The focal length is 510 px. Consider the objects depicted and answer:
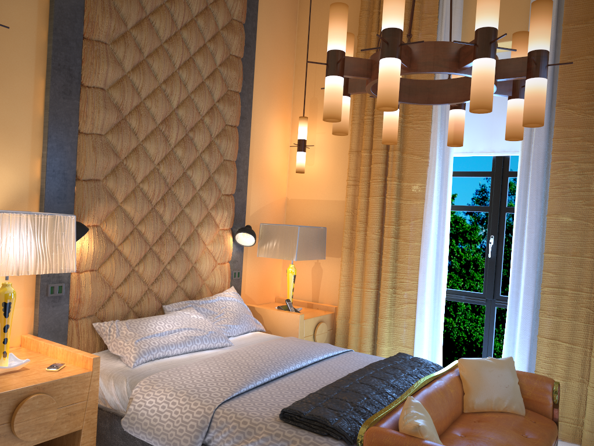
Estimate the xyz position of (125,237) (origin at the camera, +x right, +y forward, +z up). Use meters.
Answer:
(-1.18, 3.55, -0.03)

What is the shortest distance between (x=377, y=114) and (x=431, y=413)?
267cm

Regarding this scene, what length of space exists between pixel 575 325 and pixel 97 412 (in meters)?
3.22

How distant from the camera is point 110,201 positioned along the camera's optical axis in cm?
339

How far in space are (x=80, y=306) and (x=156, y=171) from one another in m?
1.08

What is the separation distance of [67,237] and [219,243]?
69.6 inches

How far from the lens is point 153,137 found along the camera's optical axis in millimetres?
3662

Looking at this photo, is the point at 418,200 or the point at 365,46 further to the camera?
the point at 365,46

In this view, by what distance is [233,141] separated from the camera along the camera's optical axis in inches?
171

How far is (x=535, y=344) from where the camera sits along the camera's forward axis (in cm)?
390

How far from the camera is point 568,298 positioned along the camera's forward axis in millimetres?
3717

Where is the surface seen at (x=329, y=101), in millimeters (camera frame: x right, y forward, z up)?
(148, 2369, 610)

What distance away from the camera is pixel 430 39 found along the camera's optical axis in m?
4.29

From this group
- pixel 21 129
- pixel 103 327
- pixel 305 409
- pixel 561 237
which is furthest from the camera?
pixel 561 237

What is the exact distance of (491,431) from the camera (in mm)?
2737

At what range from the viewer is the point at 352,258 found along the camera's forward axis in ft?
15.3

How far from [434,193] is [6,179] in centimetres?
309

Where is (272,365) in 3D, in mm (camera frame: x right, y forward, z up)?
(-148, 3077, -787)

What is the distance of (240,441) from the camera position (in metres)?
2.40

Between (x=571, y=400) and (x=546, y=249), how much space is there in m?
1.10

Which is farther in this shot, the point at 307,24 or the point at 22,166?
the point at 307,24

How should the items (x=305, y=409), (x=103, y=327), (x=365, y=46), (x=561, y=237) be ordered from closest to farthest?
(x=305, y=409), (x=103, y=327), (x=561, y=237), (x=365, y=46)

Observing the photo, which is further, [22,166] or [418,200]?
[418,200]
